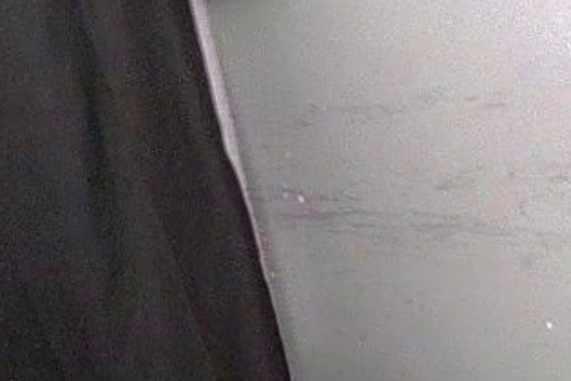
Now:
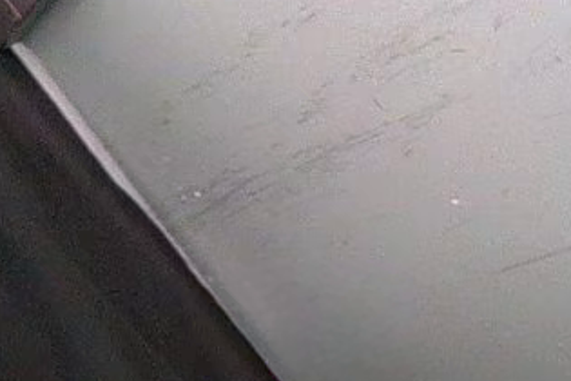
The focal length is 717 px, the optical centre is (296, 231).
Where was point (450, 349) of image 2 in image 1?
out of view
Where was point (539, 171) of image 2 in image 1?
out of view
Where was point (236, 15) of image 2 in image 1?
[425, 68]
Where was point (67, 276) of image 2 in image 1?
[147, 220]
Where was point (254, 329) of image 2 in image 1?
[291, 337]
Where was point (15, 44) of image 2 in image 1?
out of view
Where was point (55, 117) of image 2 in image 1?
[199, 69]
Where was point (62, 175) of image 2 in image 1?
[183, 126]
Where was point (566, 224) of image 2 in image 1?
out of view
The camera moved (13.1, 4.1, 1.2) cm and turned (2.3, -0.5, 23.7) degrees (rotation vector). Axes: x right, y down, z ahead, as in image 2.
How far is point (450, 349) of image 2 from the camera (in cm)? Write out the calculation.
In image 1: out of view, so can't triangulate
Estimated depth ≈ 84.7 cm
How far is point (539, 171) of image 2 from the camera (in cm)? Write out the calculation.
In image 1: out of view, so can't triangulate
Estimated depth ≈ 67.0 cm
